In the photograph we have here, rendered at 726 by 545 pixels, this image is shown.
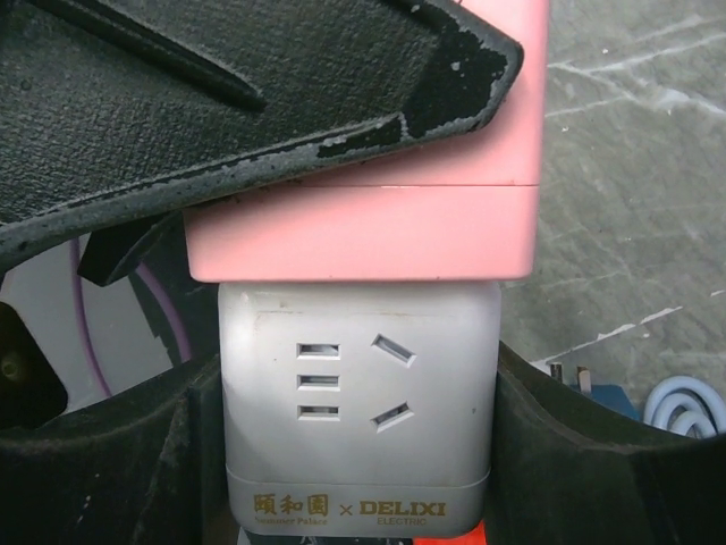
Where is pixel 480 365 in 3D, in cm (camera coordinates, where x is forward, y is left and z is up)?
(9.7, -2.3, -1.8)

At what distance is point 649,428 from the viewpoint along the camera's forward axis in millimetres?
70

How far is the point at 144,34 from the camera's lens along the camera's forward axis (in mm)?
64

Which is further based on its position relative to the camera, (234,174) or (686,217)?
(686,217)

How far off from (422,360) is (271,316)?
31 millimetres

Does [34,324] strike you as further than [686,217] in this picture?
Yes

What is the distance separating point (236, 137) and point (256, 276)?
29mm

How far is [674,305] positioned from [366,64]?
0.285 metres

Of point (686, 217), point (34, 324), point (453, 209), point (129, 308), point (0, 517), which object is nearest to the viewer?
point (0, 517)

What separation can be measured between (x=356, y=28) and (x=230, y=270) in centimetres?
4.7

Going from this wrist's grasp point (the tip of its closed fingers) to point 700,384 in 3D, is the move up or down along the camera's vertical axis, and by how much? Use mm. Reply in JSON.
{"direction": "down", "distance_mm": 44}

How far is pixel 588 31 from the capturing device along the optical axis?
0.287 metres

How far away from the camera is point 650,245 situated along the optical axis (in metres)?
0.283

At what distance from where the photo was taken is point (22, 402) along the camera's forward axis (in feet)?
0.502

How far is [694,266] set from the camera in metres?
0.275

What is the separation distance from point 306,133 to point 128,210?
0.027m

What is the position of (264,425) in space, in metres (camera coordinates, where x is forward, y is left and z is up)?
(0.100, 0.020, -0.031)

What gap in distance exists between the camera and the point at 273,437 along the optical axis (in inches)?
3.93

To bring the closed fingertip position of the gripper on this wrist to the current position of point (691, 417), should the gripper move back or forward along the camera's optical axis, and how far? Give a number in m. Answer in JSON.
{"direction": "forward", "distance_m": 0.106}

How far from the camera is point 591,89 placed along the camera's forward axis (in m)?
0.288

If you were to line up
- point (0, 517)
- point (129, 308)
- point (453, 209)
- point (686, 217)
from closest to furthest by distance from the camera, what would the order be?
point (0, 517) < point (453, 209) < point (686, 217) < point (129, 308)

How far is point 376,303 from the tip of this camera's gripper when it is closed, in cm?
5.6

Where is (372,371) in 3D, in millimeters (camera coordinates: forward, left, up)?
(96, -2, -19)

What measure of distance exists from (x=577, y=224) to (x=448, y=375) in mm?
235

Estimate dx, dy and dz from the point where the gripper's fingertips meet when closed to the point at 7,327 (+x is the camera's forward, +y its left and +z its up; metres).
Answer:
(0.007, 0.112, 0.001)

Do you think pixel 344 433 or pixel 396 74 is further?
pixel 344 433

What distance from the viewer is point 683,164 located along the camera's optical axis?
27.4cm
